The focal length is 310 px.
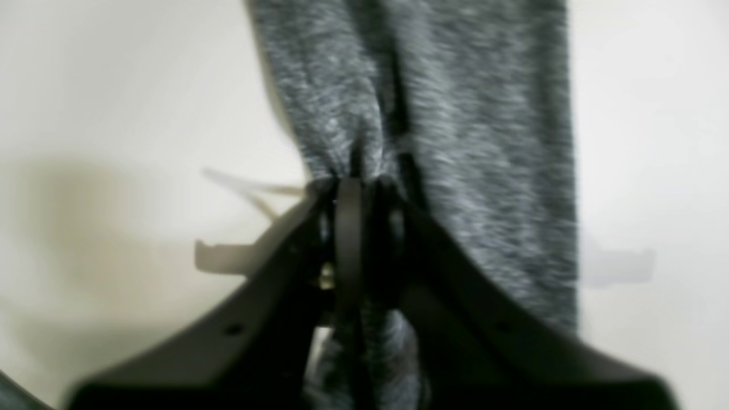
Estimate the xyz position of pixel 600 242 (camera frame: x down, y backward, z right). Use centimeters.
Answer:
(1.3, -11.1, 8.5)

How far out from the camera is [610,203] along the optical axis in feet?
0.362

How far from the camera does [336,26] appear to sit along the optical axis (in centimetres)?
10.2

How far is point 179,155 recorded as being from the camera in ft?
0.382

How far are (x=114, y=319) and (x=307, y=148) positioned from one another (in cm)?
10.4

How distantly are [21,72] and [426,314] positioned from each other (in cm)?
16.9

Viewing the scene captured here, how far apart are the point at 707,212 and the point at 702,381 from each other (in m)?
0.065

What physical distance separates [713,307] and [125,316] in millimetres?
224

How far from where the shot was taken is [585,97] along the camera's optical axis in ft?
0.351

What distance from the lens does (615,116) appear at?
107 millimetres

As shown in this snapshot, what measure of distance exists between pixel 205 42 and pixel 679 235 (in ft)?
0.605

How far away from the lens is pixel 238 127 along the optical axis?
115 millimetres

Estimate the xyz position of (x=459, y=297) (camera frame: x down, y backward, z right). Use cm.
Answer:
(1.9, -6.3, 1.9)

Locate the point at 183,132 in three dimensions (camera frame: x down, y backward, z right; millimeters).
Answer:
(-27, -116, -68)

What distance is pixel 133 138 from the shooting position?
0.117 m

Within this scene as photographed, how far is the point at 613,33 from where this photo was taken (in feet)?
0.344

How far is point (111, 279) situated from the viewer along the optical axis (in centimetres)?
12.2
